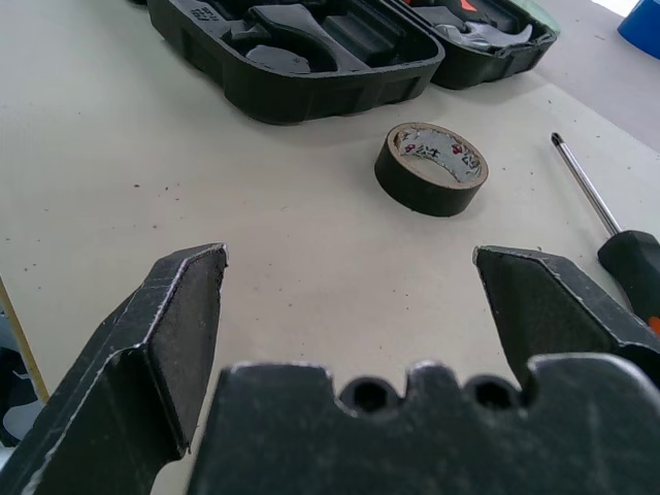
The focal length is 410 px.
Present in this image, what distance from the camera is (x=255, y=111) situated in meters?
0.192

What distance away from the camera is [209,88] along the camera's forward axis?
203 mm

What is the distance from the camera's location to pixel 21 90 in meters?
0.168

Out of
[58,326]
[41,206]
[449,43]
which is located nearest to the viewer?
[58,326]

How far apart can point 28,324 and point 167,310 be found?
0.074m

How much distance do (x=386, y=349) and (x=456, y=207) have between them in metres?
0.086

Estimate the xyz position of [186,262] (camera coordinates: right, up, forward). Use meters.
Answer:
(-0.027, -0.003, 0.078)

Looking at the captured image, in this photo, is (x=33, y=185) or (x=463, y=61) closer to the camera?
(x=33, y=185)

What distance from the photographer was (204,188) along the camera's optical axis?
0.160m

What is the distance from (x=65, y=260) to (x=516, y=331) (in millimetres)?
128

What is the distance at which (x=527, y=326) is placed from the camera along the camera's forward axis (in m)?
0.081

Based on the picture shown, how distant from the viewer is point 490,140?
0.815 ft

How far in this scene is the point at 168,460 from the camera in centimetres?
6.8

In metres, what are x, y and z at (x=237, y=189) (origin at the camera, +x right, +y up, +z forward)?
(-0.036, 0.023, 0.165)

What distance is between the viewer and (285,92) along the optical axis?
0.183 meters

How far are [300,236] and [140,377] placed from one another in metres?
0.103

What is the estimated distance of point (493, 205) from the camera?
20.7 centimetres

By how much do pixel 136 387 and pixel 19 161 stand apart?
13.0 cm

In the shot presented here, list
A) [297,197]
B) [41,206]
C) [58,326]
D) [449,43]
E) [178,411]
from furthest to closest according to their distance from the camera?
1. [449,43]
2. [297,197]
3. [41,206]
4. [58,326]
5. [178,411]

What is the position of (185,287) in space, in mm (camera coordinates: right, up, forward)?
(-25, -8, 73)

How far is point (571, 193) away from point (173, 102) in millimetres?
223

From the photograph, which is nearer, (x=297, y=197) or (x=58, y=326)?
(x=58, y=326)

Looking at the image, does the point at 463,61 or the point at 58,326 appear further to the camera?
the point at 463,61
